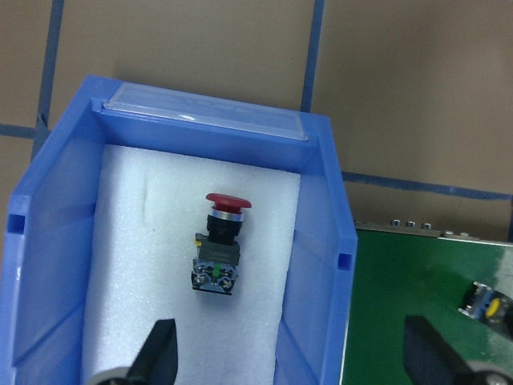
<question>Along the direction of approach, how far does the red-capped button @ [227, 204] lie ahead of the tips, in centimeters?</question>
<answer>13.8 centimeters</answer>
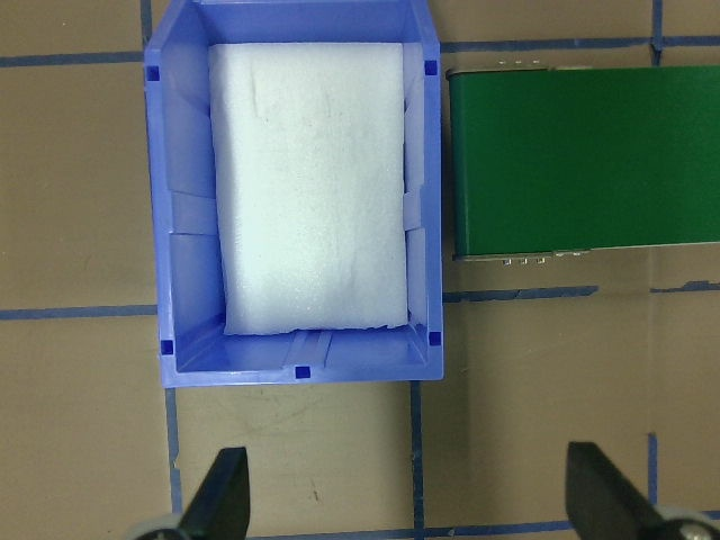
<question>Along the direction of approach, how far does the white foam @ [306, 113] lie ahead of the tips, in centimeters?</question>
<answer>32.5 centimeters</answer>
